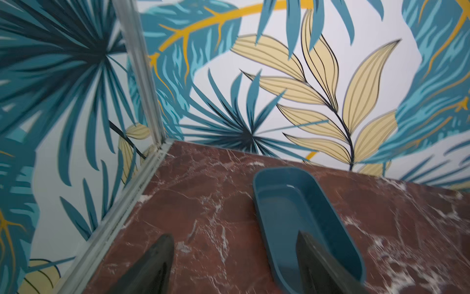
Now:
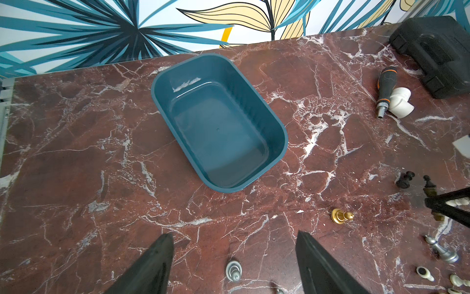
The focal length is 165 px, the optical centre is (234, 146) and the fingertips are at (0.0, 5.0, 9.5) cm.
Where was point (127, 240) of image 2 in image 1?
[192, 292]
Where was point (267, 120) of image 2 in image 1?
[341, 243]
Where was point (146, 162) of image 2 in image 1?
[227, 229]
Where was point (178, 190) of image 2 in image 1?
[243, 269]
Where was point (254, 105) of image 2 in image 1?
[329, 222]
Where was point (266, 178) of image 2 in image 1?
out of view
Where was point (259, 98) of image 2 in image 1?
[337, 218]
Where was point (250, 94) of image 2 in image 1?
[327, 211]
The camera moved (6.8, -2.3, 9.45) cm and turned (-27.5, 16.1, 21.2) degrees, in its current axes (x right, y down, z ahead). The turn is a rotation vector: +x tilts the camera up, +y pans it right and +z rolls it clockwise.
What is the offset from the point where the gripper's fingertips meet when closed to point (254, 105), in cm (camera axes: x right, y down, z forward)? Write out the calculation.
Same point in image 1: (329, 222)
Lens distortion: small
Without the rotation = (329, 222) rotated by (27.5, -16.1, -21.2) degrees = (276, 111)
Parallax in x = 276 − 254 = 22 px
Pixels from centre = 276 − 234 = 42 px
Depth = (focal length × move right − pixels from centre × move ahead) / parallax = (165 × 6.8 − 42 × 9.45) / 22 = (1122 − 396.9) / 22 = 725.1 / 22 = 33.0 cm
Right of the camera ≈ 4.0 cm
Down from the camera ≈ -7.7 cm
From the fingertips = (right, down, depth) − fingertips = (4.0, -7.7, 33.0) − (0.0, 5.0, 9.5) = (4.0, -12.7, 23.5) cm
Is that point where the fingertips would close? no
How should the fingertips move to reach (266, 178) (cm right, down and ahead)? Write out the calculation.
Same point in image 1: out of view, so can't triangulate
Estimated depth ≈ 31.7 cm
Right of the camera ≈ 6.1 cm
Down from the camera ≈ 5.8 cm
From the fingertips = (right, down, depth) − fingertips = (6.1, 5.8, 31.7) − (0.0, 5.0, 9.5) = (6.1, 0.8, 22.2) cm
Is that point where the fingertips would close? no
